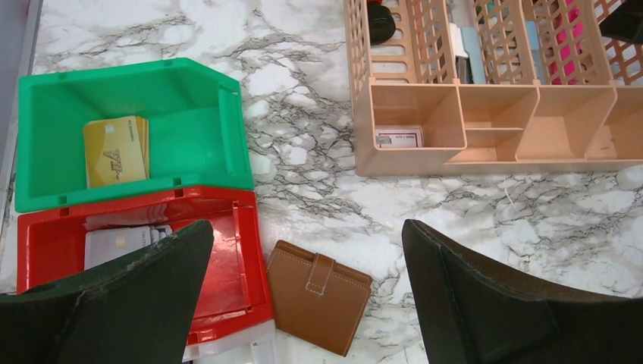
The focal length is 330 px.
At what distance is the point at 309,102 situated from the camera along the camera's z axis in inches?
15.04

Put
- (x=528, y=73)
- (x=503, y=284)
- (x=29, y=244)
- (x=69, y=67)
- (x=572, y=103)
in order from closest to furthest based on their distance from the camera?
(x=503, y=284) < (x=29, y=244) < (x=528, y=73) < (x=572, y=103) < (x=69, y=67)

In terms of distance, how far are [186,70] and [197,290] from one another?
0.24m

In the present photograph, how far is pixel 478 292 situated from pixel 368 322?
0.28 meters

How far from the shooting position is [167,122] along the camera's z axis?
360mm

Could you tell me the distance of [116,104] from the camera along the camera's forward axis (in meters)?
0.33

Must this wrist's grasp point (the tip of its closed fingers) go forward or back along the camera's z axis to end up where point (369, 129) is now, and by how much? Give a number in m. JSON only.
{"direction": "forward", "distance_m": 0.145}

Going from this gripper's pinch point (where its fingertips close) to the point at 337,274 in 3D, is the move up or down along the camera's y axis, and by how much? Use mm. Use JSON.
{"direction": "down", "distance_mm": 67}

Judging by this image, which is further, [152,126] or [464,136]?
[152,126]

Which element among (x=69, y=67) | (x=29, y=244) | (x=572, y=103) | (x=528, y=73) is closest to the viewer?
(x=29, y=244)

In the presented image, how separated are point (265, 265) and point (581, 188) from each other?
376 millimetres

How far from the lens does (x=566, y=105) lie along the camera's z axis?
1.143 ft

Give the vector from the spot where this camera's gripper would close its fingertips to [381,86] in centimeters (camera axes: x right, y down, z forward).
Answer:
(5.8, -10.9, 14.6)

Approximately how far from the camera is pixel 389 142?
358 millimetres

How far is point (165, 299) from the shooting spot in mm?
103

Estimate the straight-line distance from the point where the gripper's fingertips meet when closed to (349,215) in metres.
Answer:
0.21

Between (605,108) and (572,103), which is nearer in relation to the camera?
(605,108)

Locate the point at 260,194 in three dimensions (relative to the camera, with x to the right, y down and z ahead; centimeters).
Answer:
(-6.9, 0.9, 35.2)

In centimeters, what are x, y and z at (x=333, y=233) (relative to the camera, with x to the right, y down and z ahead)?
(0.9, 5.0, 34.9)

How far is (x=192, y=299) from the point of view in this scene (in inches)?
4.93

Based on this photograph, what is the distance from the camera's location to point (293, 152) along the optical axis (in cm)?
36.6

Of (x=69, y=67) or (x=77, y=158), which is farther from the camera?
(x=69, y=67)

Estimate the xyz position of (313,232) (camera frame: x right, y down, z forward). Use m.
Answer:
(-0.012, 0.049, 0.348)

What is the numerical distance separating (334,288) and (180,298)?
218 mm

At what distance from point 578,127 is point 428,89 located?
191 millimetres

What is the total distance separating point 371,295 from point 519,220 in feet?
0.62

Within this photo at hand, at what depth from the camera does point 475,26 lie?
408 mm
